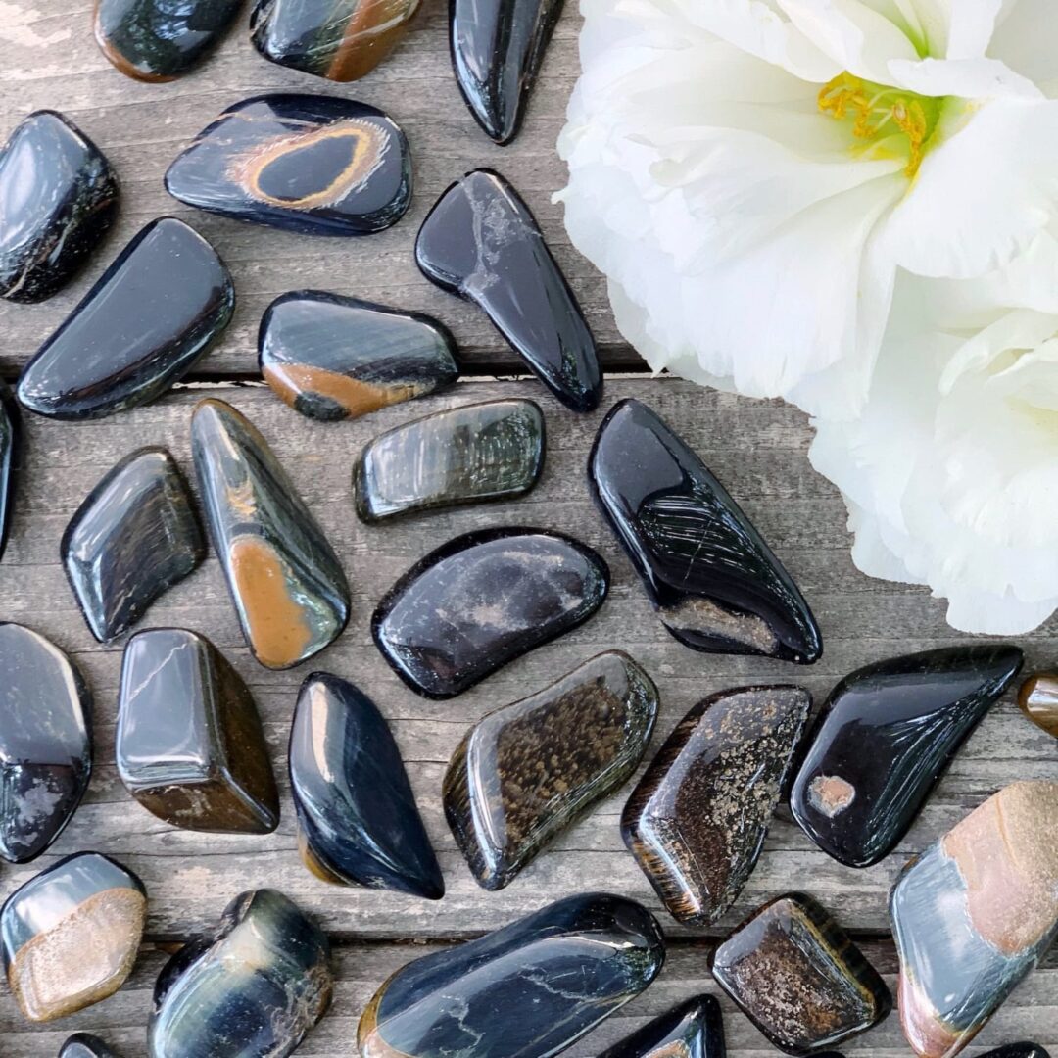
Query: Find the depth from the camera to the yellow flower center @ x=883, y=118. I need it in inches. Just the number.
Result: 6.4
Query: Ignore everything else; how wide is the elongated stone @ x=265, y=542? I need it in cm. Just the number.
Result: 1.4
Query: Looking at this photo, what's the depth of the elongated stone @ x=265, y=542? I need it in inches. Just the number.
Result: 7.9
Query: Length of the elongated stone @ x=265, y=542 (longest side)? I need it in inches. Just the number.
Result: 1.4
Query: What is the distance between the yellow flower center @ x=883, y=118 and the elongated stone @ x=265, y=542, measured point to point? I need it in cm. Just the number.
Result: 9.4
